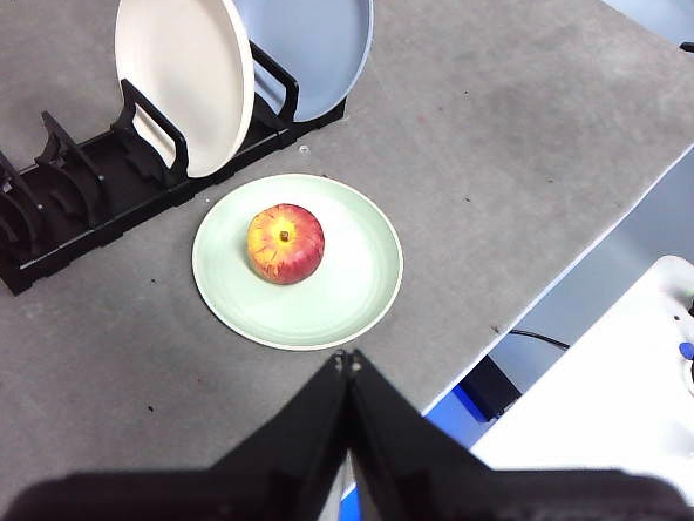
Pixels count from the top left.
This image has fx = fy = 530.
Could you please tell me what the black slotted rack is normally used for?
It is normally used for holding dishes upright.

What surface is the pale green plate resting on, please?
A grey tabletop

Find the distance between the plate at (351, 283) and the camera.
Around 52.1 cm

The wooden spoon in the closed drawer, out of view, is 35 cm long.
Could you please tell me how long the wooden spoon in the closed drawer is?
The wooden spoon is 35 cm long.

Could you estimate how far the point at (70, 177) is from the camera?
Around 51.8 cm

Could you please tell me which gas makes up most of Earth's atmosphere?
Nitrogen

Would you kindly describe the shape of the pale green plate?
The pale green plate is round.

